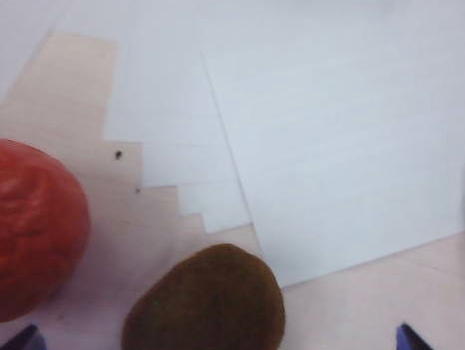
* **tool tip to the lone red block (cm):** Can't see any lone red block.
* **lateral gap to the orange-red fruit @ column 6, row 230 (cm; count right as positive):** -8
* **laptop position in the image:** Not found.
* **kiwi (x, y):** column 204, row 320
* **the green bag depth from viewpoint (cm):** Not visible.
